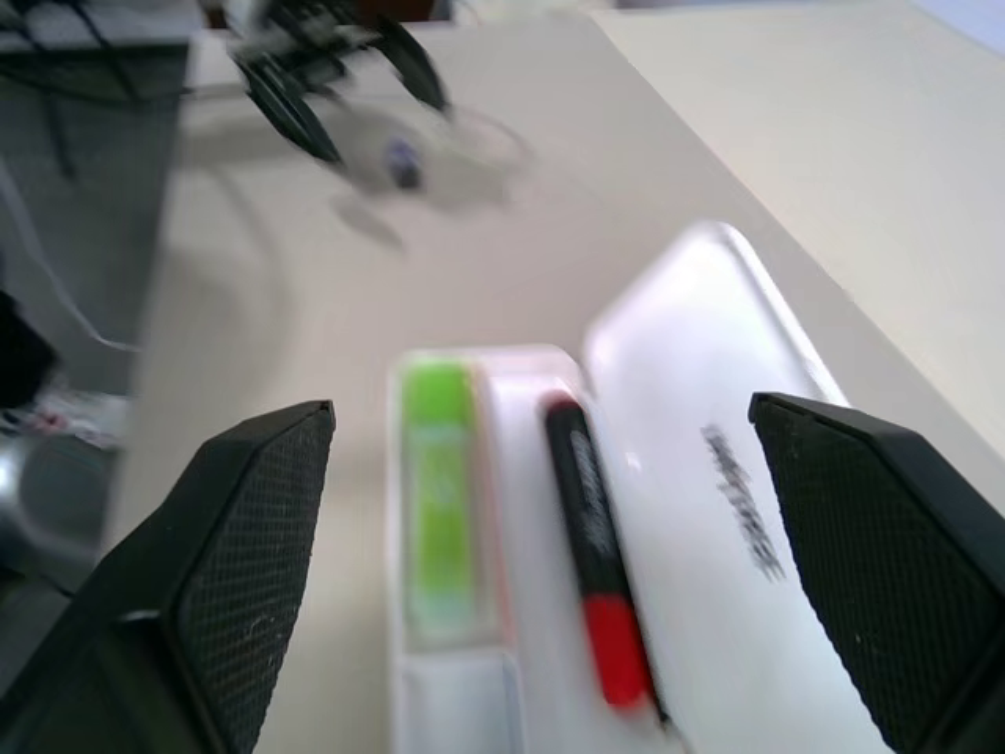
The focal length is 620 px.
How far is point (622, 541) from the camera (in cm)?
24.2
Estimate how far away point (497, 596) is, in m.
0.239
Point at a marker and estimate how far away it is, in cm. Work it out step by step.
Position in the image: (595, 566)
Endpoints: (558, 403), (631, 707)
Size in pixels = sqrt((631 - 558)**2 + (707 - 403)**2) = 313 px
True size ~ 12.4 cm
Depth = focal length * true size / size in pixels = 620 * 12.4 / 313 = 24.6 cm
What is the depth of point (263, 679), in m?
0.070
